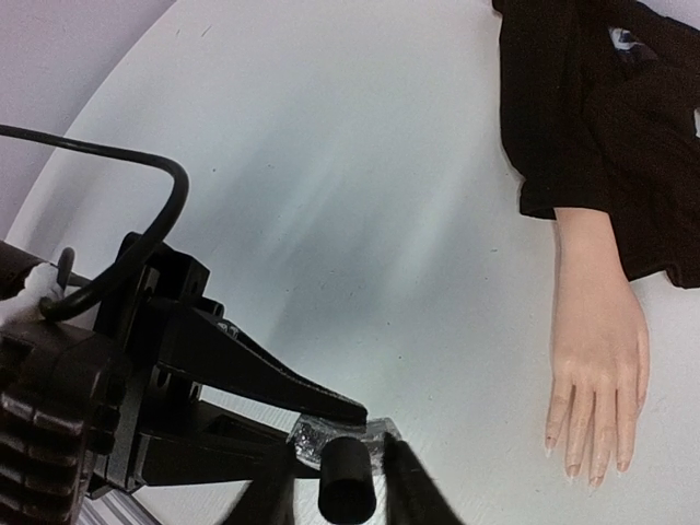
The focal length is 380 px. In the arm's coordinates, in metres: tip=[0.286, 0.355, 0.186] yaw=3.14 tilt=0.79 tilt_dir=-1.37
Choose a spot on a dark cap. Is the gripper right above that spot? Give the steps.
Dark cap: pixel (349, 477)
Spot straight below the gripper: (395, 405)
Error right in the picture ~ 0.004 m
Error up in the picture ~ -0.002 m
Picture right, in the arm's axes = (cos(yaw), sin(yaw)) = (cos(3.14), sin(3.14)) = (-1.000, 0.002)
Picture up, in the arm's axes = (-sin(yaw), cos(yaw)) = (-0.002, -1.000)
Move = error right * picture right + error up * picture up = 0.004 * (-1.000, 0.002) + (-0.002) * (-0.002, -1.000) = (-0.004, 0.002) m
New position = tip + move = (0.286, 0.355) + (-0.004, 0.002) = (0.282, 0.357) m
Length of the move = sqrt((-0.004)**2 + 0.002**2) = 0.004 m
Lined up (within 0.02 m)? 0.004 < 0.02, so yes
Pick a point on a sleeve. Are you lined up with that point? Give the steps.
Sleeve: pixel (614, 130)
Spot straight below the gripper: (395, 405)
Error right in the picture ~ 0.203 m
Error up in the picture ~ 0.198 m
Picture right, in the arm's axes = (cos(yaw), sin(yaw)) = (cos(3.14), sin(3.14)) = (-1.000, 0.002)
Picture up, in the arm's axes = (-sin(yaw), cos(yaw)) = (-0.002, -1.000)
Move = error right * picture right + error up * picture up = 0.203 * (-1.000, 0.002) + 0.198 * (-0.002, -1.000) = (-0.203, -0.198) m
New position = tip + move = (0.286, 0.355) + (-0.203, -0.198) = (0.083, 0.157) m
Length of the move = sqrt((-0.203)**2 + (-0.198)**2) = 0.284 m
Lined up (within 0.02 m)? 0.284 >= 0.02, so no
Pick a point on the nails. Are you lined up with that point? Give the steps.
Nails: pixel (571, 468)
Spot straight below the gripper: (395, 405)
Error right in the picture ~ 0.136 m
Error up in the picture ~ -0.062 m
Picture right, in the arm's axes = (cos(yaw), sin(yaw)) = (cos(3.14), sin(3.14)) = (-1.000, 0.002)
Picture up, in the arm's axes = (-sin(yaw), cos(yaw)) = (-0.002, -1.000)
Move = error right * picture right + error up * picture up = 0.136 * (-1.000, 0.002) + (-0.062) * (-0.002, -1.000) = (-0.136, 0.062) m
New position = tip + move = (0.286, 0.355) + (-0.136, 0.062) = (0.150, 0.417) m
Length of the move = sqrt((-0.136)**2 + 0.062**2) = 0.149 m
Lined up (within 0.02 m)? 0.149 >= 0.02, so no
